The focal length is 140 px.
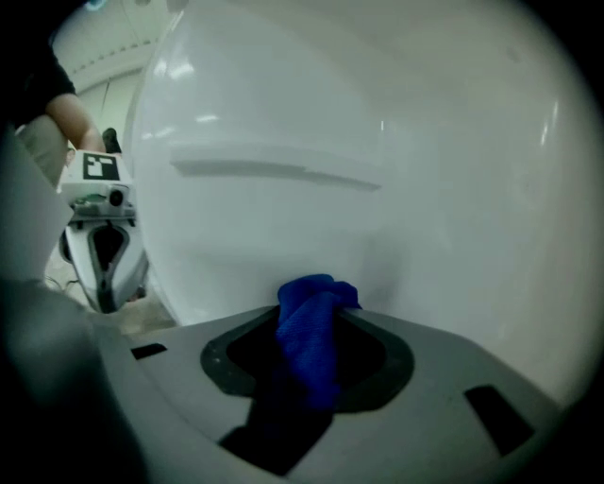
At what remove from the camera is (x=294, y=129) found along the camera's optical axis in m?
0.072

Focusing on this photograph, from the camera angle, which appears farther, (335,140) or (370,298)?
(370,298)

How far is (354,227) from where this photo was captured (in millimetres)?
96

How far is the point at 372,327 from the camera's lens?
61mm

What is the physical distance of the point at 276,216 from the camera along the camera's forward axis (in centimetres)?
8.3

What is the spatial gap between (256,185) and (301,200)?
0.028 metres

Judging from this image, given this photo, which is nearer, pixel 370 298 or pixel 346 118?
pixel 346 118

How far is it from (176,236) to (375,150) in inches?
5.65

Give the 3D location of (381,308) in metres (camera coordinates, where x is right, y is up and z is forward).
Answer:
(0.071, -0.063, 0.112)

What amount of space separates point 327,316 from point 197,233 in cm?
9.6

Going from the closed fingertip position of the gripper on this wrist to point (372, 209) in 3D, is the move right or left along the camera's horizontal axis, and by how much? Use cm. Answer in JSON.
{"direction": "right", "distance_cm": 5.6}

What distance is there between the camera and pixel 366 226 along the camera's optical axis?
0.097 metres

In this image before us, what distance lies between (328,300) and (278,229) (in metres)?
0.058

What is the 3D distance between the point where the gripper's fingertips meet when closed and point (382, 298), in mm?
77

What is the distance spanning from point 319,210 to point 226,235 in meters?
0.059

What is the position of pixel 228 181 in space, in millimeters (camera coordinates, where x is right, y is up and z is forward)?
(-42, 33, 73)

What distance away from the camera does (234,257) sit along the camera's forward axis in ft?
0.271

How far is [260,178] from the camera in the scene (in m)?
0.076

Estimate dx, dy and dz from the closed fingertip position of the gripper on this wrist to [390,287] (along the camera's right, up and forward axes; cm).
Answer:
(8.1, 1.2, 0.1)

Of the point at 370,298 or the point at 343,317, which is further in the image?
the point at 370,298

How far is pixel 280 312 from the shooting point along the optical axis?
0.091 meters

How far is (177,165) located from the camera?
61 millimetres

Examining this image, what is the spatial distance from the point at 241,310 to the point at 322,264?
6.8 cm

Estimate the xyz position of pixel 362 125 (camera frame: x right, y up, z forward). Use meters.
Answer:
(0.042, 0.080, 0.080)
